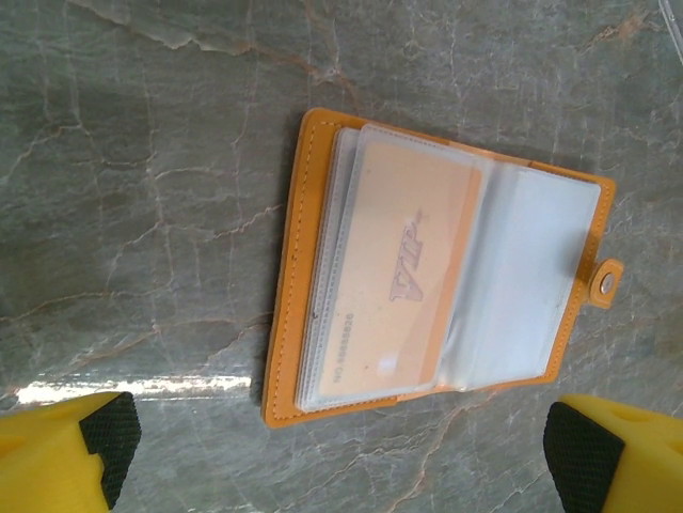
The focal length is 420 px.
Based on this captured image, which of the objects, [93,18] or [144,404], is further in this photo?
[144,404]

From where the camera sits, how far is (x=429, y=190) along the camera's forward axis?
0.473 ft

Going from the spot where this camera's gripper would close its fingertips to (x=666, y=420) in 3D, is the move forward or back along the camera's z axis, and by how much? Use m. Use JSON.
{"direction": "back", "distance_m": 0.018}

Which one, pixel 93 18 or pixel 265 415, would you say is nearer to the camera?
pixel 93 18

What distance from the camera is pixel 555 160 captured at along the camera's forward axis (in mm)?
189

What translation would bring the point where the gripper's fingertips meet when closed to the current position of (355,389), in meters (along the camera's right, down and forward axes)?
(0.006, 0.013, 0.057)

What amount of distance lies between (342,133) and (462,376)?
11.4cm

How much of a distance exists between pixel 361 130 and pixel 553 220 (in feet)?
0.329

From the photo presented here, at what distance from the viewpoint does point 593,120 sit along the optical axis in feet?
0.641

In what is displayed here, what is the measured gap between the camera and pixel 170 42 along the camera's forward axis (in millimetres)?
105

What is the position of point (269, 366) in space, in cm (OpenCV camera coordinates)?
(-2.2, 3.5, 13.6)

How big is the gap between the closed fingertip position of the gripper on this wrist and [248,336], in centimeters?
5.3

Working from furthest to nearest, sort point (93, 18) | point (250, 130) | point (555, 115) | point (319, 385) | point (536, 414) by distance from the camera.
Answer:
point (536, 414) > point (555, 115) > point (319, 385) > point (250, 130) > point (93, 18)

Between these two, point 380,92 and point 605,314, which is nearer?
point 380,92

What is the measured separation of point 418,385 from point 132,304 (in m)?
0.109

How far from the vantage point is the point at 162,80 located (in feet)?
0.350

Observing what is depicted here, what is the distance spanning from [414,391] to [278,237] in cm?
8.5

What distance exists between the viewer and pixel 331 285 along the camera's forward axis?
13.5 centimetres

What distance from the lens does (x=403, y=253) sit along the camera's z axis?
14.7 centimetres

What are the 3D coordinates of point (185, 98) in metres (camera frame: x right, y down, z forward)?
(-0.040, -0.042, 0.110)

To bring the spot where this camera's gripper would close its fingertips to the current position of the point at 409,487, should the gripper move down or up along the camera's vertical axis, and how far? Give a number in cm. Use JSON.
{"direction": "down", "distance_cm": 7.4}

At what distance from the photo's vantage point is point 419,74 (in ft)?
0.470

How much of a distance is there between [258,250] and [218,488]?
0.283 ft

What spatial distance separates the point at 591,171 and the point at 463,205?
0.096 meters

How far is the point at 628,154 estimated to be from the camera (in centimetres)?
21.5

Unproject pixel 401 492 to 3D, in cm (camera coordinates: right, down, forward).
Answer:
(3.1, 11.0, 19.6)

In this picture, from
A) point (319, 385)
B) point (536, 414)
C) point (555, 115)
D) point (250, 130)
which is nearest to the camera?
point (250, 130)
